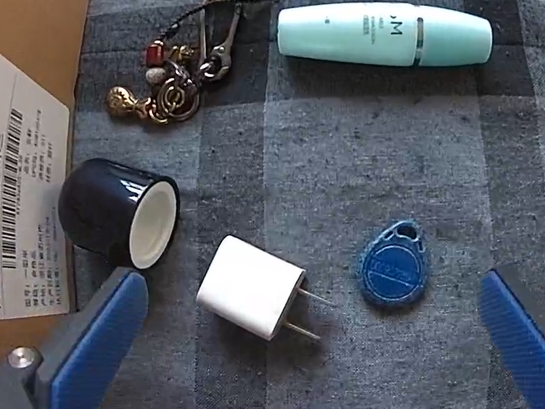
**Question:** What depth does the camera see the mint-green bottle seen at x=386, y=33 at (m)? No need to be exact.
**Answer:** about 0.15 metres

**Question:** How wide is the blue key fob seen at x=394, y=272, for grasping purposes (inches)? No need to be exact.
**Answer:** about 1 inch

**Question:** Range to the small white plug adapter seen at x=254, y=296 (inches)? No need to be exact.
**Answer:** about 5 inches

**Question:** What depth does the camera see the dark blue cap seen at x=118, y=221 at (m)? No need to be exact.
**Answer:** about 0.12 metres

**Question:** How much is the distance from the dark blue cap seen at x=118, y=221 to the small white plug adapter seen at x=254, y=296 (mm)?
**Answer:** about 52 millimetres

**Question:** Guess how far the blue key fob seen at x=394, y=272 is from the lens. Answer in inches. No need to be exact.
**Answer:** about 6 inches

